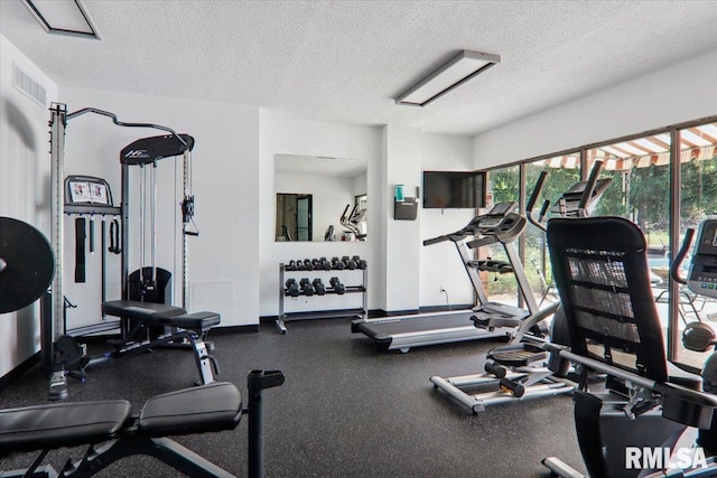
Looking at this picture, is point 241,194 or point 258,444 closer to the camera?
point 258,444

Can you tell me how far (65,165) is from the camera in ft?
13.3

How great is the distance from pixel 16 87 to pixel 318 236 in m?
3.39

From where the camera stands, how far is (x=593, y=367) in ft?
5.57

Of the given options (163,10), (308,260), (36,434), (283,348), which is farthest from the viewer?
(308,260)

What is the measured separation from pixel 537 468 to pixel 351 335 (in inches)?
109

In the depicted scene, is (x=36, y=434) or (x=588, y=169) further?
(x=588, y=169)

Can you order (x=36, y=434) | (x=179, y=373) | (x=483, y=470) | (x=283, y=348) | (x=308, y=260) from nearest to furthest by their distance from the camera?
(x=36, y=434)
(x=483, y=470)
(x=179, y=373)
(x=283, y=348)
(x=308, y=260)

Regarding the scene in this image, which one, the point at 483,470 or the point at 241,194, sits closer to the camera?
the point at 483,470

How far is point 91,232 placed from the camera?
12.0ft

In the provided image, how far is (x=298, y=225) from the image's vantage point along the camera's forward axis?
208 inches

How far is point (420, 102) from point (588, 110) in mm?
1792

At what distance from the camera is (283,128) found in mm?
5207

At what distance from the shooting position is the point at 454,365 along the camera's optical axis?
3570 mm

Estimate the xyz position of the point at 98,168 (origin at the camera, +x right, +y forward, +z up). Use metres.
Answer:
(-2.80, 4.17, 0.76)

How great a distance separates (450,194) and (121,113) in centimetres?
439

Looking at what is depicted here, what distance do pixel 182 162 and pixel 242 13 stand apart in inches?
88.4

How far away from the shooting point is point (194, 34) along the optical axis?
2.95m

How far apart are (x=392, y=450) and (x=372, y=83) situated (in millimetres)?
3258

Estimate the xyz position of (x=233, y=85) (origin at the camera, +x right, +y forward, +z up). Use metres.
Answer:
(-1.29, 4.00, 1.58)

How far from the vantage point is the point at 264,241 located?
5.15 metres

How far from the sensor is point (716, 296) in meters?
1.69

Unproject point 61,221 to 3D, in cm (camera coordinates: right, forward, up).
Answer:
(-231, 302, 14)
